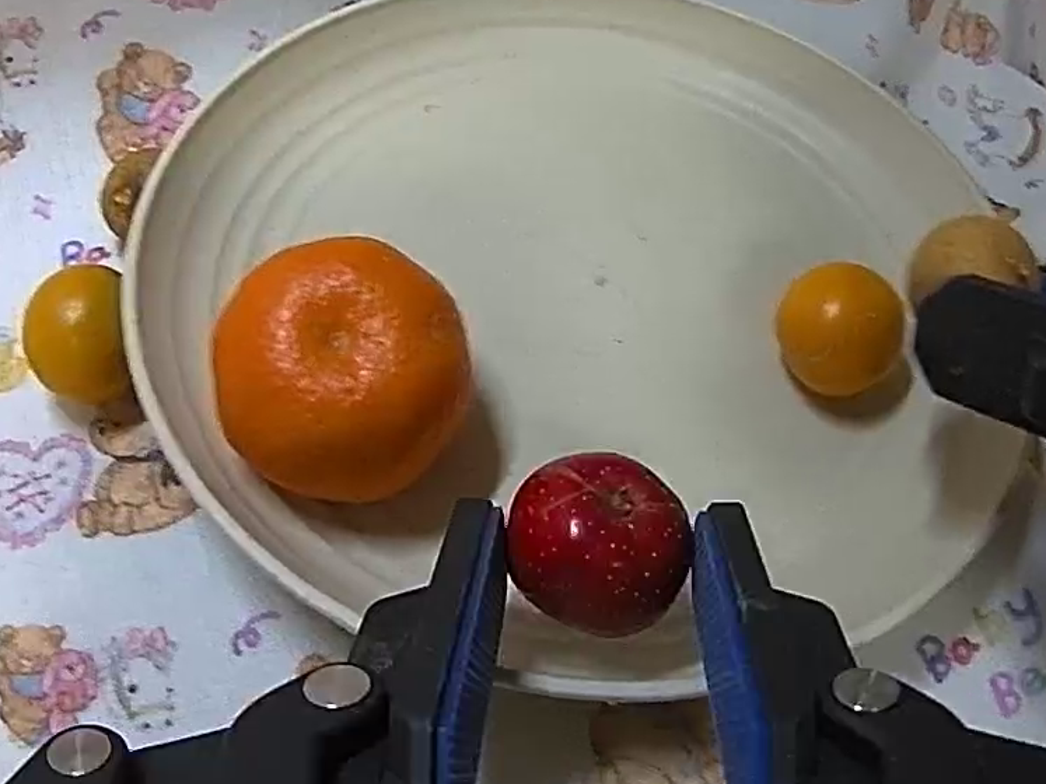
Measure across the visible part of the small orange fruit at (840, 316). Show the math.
Actual size ≈ 2.8 cm
Opposite edges: (840, 262), (840, 398)
Apparent size = 398 - 262 = 136 px
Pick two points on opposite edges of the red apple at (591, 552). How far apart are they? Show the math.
Actual size ≈ 2.5 cm
Opposite edges: (558, 619), (637, 462)
Apparent size = √((637 - 558)² + (619 - 462)²) = 176 px
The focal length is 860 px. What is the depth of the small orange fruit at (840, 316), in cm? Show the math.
Depth = focal length · actual size / apparent size = 860 · 2.8 / 136 = 17.7 cm
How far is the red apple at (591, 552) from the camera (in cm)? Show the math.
Depth = focal length · actual size / apparent size = 860 · 2.5 / 176 = 12.2 cm
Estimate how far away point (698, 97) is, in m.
0.236
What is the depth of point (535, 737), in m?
0.134
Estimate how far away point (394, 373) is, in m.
0.134
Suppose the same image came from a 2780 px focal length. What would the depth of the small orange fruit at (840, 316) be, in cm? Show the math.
Depth = focal length · actual size / apparent size = 2780 · 2.8 / 136 = 57.2 cm
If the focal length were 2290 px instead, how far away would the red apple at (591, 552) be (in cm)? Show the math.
Depth = focal length · actual size / apparent size = 2290 · 2.5 / 176 = 32.5 cm
